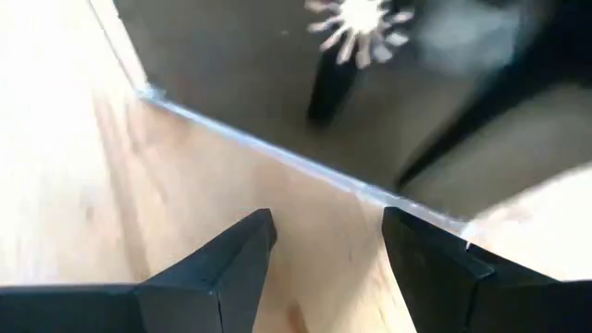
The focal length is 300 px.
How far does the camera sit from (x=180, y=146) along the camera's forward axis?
11.8cm

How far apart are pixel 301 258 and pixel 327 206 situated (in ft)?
0.070

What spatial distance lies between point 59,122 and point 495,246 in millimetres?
177

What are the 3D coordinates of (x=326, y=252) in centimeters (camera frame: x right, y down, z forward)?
(1.0, 3.0, 10.7)

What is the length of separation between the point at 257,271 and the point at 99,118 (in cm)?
9.2

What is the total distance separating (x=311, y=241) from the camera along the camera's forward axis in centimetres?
10.8

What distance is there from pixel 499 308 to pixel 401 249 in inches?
1.47

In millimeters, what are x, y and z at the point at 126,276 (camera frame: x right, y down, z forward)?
(-60, 38, 103)

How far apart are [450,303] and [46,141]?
152 mm

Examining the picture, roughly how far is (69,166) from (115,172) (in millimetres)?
19

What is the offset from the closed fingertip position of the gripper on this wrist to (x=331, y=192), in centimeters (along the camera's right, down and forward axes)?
(0.2, -0.9, 0.5)

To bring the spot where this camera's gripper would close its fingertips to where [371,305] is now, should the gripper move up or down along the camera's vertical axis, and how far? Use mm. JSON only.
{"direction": "down", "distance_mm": 29}

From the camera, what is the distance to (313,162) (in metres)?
0.116

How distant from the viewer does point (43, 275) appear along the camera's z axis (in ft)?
0.340

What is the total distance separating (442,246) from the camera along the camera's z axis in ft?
0.236

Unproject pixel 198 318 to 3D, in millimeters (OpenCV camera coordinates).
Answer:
(-17, 26, 51)

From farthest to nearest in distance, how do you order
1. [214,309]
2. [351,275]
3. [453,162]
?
[351,275]
[453,162]
[214,309]

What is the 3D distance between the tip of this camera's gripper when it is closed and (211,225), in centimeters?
4.3

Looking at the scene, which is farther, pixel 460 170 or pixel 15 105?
pixel 15 105

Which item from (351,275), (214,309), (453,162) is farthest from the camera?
(351,275)

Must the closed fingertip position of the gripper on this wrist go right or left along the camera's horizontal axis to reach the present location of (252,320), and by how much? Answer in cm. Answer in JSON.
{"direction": "left", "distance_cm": 2.4}

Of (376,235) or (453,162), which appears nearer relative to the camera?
(453,162)

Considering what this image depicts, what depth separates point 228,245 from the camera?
0.245 ft

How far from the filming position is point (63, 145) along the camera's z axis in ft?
0.391

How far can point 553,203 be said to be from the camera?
0.115 m

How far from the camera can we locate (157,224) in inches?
4.31
